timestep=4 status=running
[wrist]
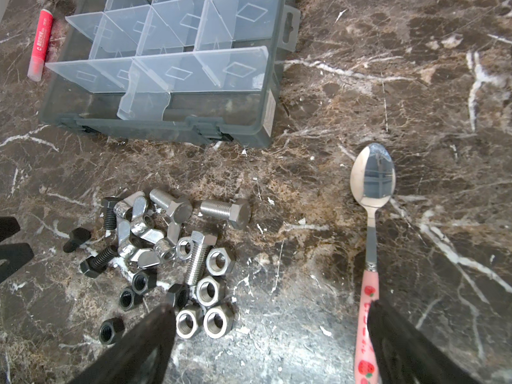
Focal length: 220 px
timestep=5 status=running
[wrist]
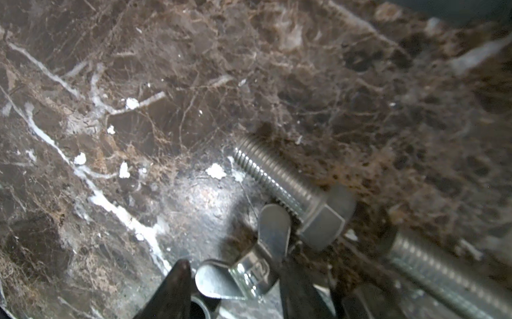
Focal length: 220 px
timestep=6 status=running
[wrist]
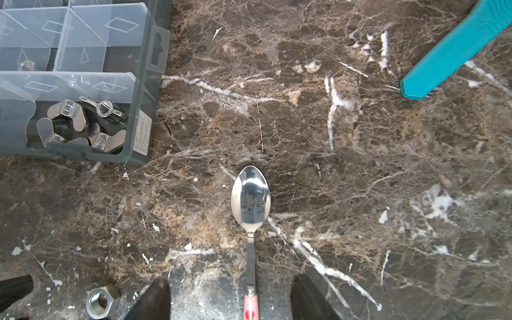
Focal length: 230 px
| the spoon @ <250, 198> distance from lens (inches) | 8 |
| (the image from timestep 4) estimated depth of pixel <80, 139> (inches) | 13 |
